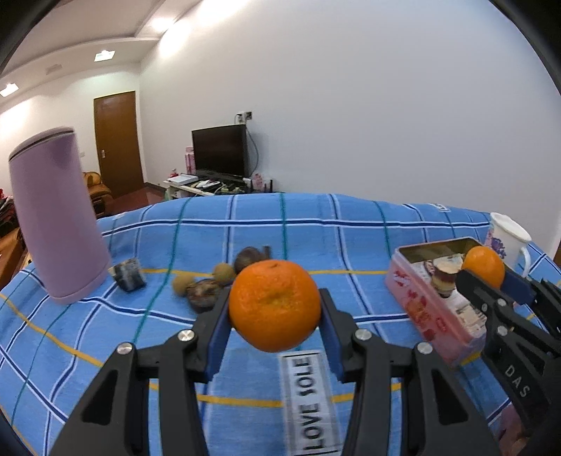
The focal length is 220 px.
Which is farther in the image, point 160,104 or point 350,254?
point 160,104

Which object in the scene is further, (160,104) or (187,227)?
(160,104)

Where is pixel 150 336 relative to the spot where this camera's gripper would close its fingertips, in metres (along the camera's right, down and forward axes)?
(-0.120, 0.060, 0.039)

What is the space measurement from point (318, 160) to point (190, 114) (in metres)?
1.717

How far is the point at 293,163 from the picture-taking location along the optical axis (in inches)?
59.10

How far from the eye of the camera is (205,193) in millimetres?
1687

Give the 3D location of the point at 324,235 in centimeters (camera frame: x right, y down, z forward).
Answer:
(7.1, -0.6, 29.8)

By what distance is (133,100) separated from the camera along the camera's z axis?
2822mm

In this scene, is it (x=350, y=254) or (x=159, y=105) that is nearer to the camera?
(x=350, y=254)

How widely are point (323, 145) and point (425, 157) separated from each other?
0.667 m

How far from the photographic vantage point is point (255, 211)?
12.40 inches

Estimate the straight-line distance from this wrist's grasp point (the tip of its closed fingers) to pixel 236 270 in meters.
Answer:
0.133

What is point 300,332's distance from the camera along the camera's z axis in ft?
0.290

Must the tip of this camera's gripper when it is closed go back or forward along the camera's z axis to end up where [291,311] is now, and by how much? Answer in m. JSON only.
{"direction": "back", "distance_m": 0.042}

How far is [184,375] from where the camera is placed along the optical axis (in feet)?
0.177

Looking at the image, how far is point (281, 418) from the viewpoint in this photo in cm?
11.3

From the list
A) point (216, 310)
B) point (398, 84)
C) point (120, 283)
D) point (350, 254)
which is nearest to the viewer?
point (216, 310)

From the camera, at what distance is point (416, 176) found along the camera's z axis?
38.63 inches

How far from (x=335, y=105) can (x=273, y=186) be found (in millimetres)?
807

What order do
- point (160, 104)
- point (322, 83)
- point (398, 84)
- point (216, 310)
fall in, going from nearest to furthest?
point (216, 310) → point (398, 84) → point (322, 83) → point (160, 104)

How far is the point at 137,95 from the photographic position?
9.297 ft

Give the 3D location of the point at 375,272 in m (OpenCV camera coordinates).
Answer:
(0.134, 0.043, 0.261)

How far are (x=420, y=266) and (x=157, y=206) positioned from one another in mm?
425

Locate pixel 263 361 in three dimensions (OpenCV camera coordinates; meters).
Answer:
(-0.009, 0.102, 0.160)

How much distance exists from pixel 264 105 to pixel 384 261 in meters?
1.594

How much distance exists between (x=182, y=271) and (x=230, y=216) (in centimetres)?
10.6

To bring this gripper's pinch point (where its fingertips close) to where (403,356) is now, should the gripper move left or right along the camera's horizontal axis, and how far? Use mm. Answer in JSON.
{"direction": "right", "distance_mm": 51}
